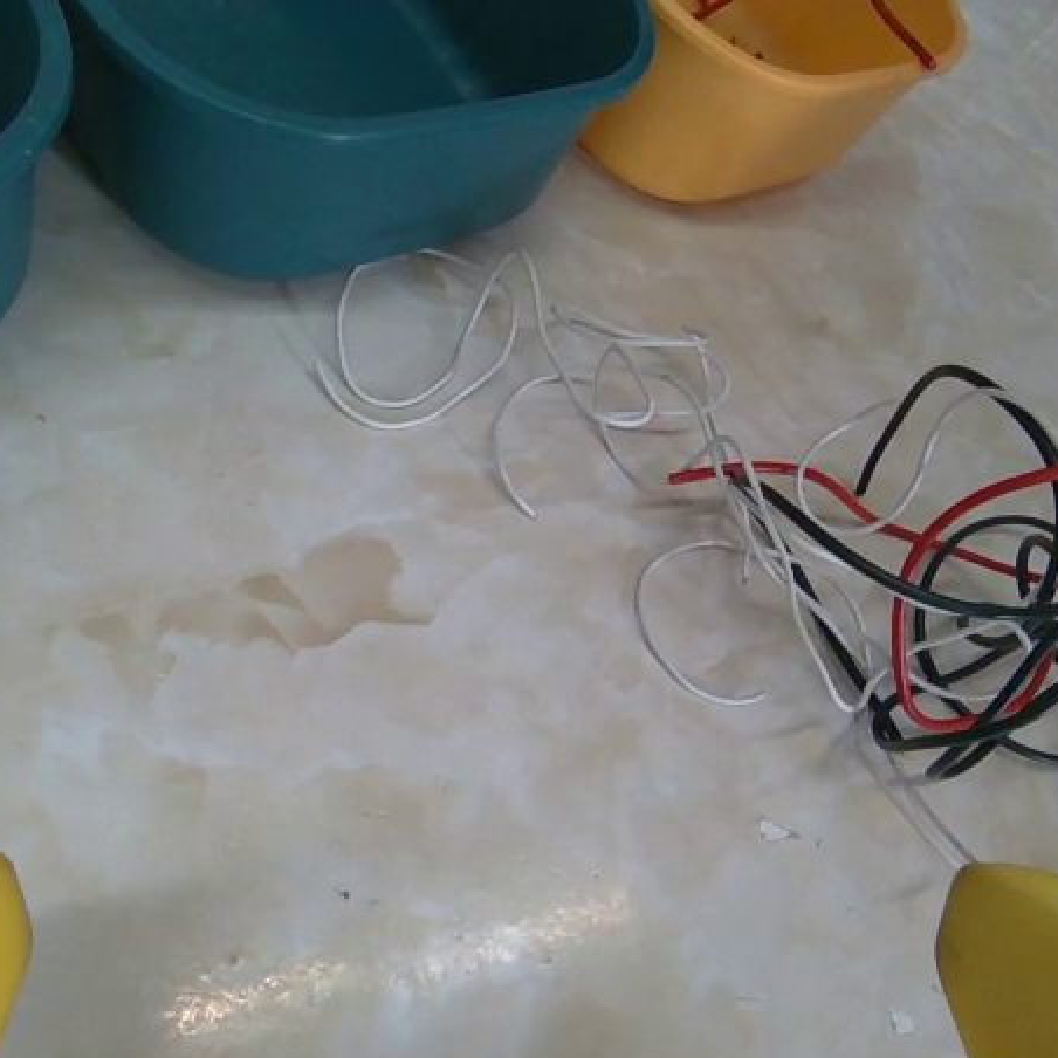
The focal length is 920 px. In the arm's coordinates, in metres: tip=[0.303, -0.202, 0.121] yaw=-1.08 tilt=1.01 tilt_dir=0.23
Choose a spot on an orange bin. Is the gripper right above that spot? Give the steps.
Orange bin: pixel (759, 92)
Spot straight below the gripper: (271, 986)
Error right in the image ≈ 0.105 m
Error up in the image ≈ 0.247 m
Image right, in the arm's axes = (cos(yaw), sin(yaw)) = (cos(-1.08), sin(-1.08)) = (0.471, -0.882)
Image up, in the arm's axes = (-sin(yaw), cos(yaw)) = (0.882, 0.471)
Move = error right × image right + error up × image up = 0.105 × (0.471, -0.882) + 0.247 × (0.882, 0.471) = (0.267, 0.024) m
New position = tip + move = (0.303, -0.202) + (0.267, 0.024) = (0.570, -0.178) m
Distance to move = √(0.267² + 0.024²) = 0.268 m
Lined up (within 0.02 m)? 0.268 ≥ 0.02, so no
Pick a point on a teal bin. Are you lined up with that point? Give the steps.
Teal bin: pixel (286, 139)
Spot straight below the gripper: (271, 986)
Error right in the image ≈ -0.029 m
Error up in the image ≈ 0.158 m
Image right, in the arm's axes = (cos(yaw), sin(yaw)) = (cos(-1.08), sin(-1.08)) = (0.471, -0.882)
Image up, in the arm's axes = (-sin(yaw), cos(yaw)) = (0.882, 0.471)
Move = error right × image right + error up × image up = -0.029 × (0.471, -0.882) + 0.158 × (0.882, 0.471) = (0.126, 0.100) m
New position = tip + move = (0.303, -0.202) + (0.126, 0.100) = (0.429, -0.102) m
Distance to move = √(0.126² + 0.100²) = 0.161 m
Lined up (within 0.02 m)? 0.161 ≥ 0.02, so no
